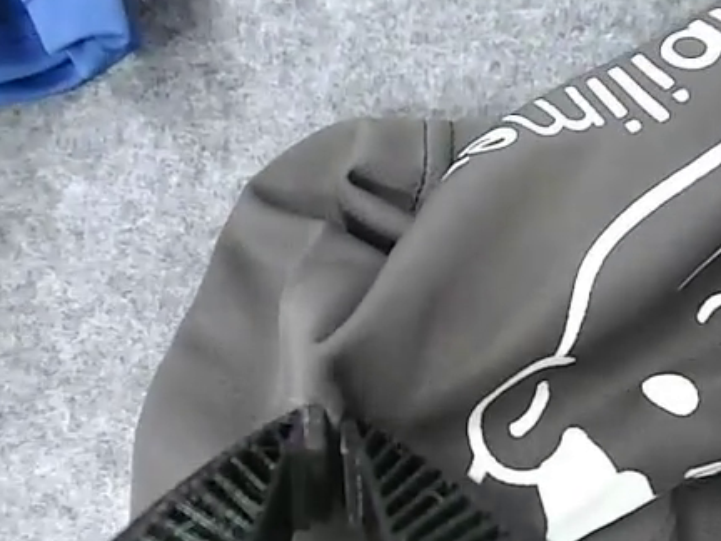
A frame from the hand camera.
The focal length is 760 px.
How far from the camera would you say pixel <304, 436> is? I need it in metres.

Estimated at 0.121 metres.

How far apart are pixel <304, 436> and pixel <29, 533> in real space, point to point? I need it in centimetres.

12.4 centimetres or so.

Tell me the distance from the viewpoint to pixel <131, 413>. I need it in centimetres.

20.1 centimetres.

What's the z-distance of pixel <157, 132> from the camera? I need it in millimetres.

Around 199 millimetres.

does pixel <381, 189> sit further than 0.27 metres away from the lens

No.

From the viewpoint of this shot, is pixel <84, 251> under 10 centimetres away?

No.

